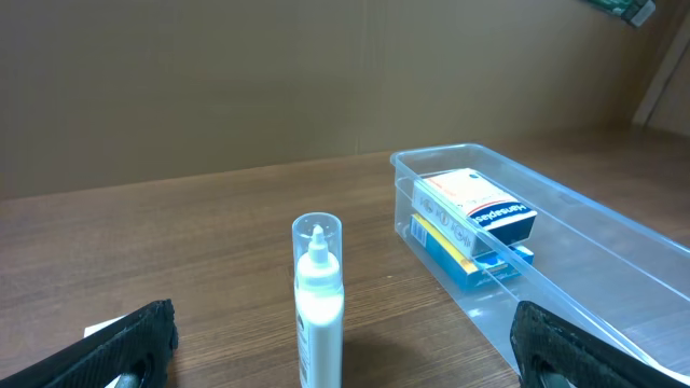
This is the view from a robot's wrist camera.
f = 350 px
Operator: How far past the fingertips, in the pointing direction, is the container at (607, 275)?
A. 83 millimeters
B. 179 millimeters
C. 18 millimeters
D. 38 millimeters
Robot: B
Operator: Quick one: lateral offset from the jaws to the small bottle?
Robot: left: 13 millimeters
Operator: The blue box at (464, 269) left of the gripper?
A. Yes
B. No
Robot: B
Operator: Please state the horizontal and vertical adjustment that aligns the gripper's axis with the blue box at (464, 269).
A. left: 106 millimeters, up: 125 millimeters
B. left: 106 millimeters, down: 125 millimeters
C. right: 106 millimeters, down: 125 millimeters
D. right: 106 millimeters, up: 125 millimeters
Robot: C
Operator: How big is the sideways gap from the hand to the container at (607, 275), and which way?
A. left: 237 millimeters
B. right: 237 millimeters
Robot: B
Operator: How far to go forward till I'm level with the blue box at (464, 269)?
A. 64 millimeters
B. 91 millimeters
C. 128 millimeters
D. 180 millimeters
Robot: D
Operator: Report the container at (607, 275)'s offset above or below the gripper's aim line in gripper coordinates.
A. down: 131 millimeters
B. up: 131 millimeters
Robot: A
